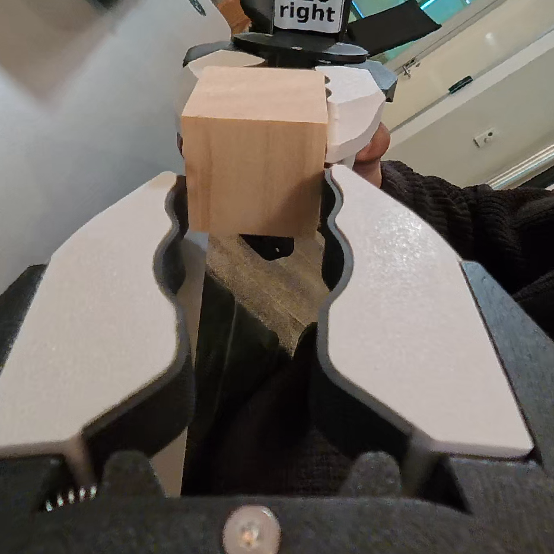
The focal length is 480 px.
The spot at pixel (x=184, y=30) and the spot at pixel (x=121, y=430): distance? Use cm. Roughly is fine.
48 centimeters.
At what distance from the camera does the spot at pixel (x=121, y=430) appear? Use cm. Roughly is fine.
7 centimeters.
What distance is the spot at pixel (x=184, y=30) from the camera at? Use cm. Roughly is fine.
45 centimeters.
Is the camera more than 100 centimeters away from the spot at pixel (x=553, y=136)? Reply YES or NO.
YES.
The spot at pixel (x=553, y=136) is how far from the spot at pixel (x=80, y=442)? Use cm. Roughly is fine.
358 centimeters.
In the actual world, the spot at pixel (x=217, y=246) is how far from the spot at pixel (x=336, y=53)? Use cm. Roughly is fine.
155 centimeters.
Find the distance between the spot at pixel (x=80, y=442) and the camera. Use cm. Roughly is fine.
7 centimeters.
